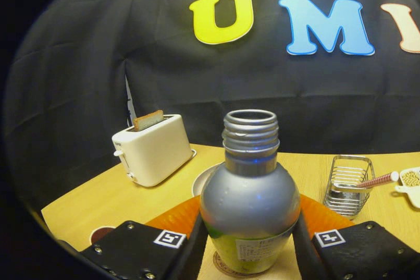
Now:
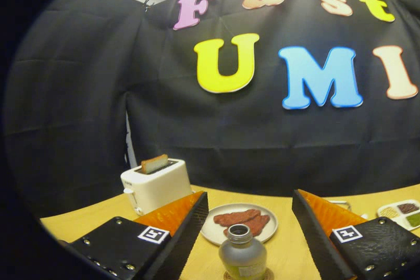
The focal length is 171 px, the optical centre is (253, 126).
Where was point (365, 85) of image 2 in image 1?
[375, 36]
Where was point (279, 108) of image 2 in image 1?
[283, 55]
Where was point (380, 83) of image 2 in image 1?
[392, 35]
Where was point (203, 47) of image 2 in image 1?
[198, 4]
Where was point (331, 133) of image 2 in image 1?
[343, 83]
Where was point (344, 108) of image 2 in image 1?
[355, 56]
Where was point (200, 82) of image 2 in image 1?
[198, 36]
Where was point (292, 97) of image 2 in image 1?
[297, 43]
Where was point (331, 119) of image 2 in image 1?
[341, 68]
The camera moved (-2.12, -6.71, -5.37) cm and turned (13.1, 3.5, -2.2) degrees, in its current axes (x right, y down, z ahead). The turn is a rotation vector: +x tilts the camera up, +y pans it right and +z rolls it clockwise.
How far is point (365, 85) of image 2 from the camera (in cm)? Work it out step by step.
Match in image 1: (375, 36)
Lens distortion: too large to triangulate
Estimated depth ≈ 55.3 cm
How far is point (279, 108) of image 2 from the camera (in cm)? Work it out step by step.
Match in image 1: (283, 55)
Lens distortion: too large to triangulate
Estimated depth ≈ 64.5 cm
